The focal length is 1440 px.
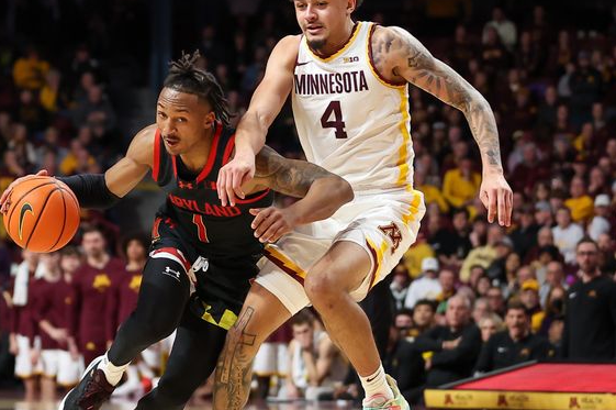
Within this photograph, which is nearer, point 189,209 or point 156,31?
point 189,209

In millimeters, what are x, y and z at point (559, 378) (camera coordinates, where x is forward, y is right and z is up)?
(11607, 2013, -1390)

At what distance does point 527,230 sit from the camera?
49.1 feet

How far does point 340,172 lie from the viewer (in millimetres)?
6310

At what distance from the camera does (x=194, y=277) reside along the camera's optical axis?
6.24 m

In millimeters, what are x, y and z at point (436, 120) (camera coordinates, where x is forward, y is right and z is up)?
(18193, 1615, 1064)

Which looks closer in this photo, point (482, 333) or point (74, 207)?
point (74, 207)

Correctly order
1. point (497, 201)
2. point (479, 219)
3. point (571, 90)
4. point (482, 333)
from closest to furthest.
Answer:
point (497, 201) → point (482, 333) → point (479, 219) → point (571, 90)

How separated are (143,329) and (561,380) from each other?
625 cm

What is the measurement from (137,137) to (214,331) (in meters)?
0.91

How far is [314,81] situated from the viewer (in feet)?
20.8

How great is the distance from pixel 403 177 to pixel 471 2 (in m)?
17.1

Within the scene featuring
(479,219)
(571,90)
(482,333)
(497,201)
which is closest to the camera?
(497,201)

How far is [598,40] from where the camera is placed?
19335 millimetres

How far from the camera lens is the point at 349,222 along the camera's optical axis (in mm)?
6283

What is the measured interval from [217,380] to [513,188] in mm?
10341

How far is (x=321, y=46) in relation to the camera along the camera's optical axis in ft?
20.7

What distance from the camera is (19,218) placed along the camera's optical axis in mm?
6033

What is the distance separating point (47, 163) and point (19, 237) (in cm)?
1271

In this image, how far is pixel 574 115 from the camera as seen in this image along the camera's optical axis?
17.9 m

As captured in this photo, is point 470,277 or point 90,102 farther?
point 90,102

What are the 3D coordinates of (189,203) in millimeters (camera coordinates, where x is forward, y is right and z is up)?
(6236, -514, 5)

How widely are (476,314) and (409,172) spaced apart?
7.01 metres
